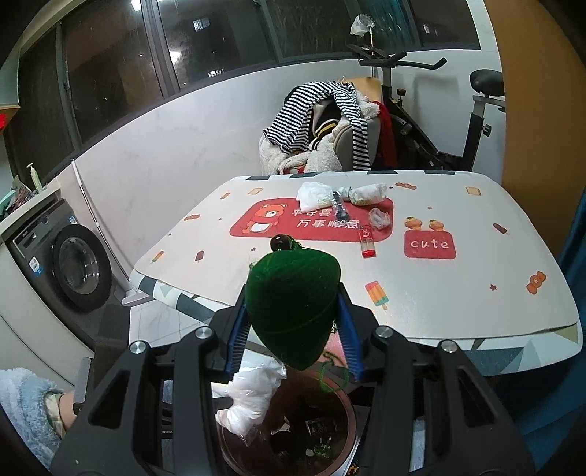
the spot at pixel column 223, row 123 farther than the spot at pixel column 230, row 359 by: 1.056m
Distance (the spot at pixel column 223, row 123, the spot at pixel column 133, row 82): 0.707m
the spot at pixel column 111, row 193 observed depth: 1.001m
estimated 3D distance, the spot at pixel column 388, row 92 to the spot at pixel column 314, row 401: 1.398m
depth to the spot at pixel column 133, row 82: 0.875m
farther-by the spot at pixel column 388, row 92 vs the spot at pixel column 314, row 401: 0.555m
